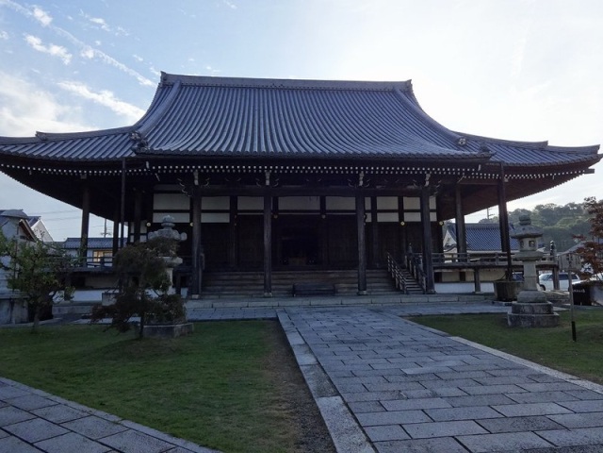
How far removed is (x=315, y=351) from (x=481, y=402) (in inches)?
106

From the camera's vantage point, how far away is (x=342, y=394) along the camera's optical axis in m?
3.78

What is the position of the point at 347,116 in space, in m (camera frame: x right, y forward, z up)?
(2.26, 18.86, 5.42)

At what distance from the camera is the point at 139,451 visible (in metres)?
2.61

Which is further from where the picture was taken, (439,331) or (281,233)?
(281,233)

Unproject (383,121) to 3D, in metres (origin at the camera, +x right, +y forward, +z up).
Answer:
(3.99, 18.47, 5.08)

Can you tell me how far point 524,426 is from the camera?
2.98 metres

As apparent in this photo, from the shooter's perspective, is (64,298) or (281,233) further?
(281,233)

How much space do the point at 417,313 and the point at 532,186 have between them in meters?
9.76

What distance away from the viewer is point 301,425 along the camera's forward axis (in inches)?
125

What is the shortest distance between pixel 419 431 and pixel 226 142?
12289 mm

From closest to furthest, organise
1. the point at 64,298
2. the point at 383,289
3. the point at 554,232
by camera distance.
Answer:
the point at 64,298 → the point at 383,289 → the point at 554,232

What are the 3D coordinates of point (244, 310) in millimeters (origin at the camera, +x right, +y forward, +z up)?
(-1662, 11133, -2432)

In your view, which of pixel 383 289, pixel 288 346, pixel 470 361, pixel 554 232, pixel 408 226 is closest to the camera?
pixel 470 361

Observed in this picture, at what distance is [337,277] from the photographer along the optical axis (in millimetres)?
14898

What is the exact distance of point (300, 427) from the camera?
314 centimetres

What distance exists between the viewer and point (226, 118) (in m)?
17.6

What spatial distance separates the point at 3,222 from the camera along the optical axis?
8.62 meters

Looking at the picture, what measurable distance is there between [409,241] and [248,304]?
833 cm

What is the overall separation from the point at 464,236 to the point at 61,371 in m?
14.1

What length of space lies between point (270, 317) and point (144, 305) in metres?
4.00

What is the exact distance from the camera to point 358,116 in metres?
18.9

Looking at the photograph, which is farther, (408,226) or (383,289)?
(408,226)
